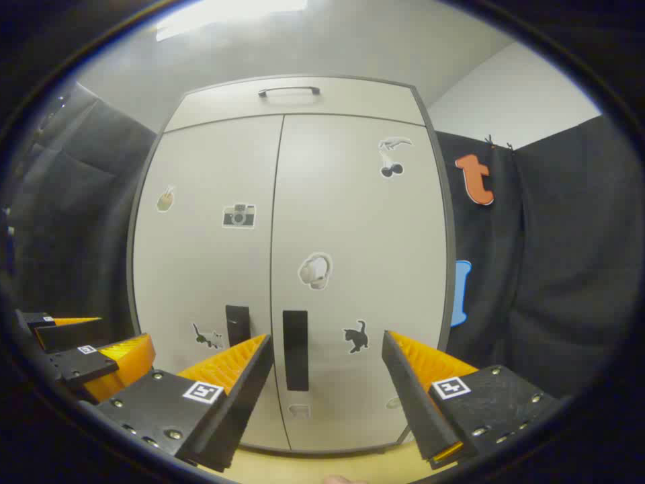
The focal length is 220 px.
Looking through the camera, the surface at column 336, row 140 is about 29 centimetres away.
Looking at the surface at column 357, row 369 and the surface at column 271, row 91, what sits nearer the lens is the surface at column 357, row 369.
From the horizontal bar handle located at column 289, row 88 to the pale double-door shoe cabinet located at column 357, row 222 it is 33 centimetres.
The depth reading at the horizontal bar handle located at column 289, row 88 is 31 centimetres.
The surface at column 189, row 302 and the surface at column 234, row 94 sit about 44 centimetres from each other.
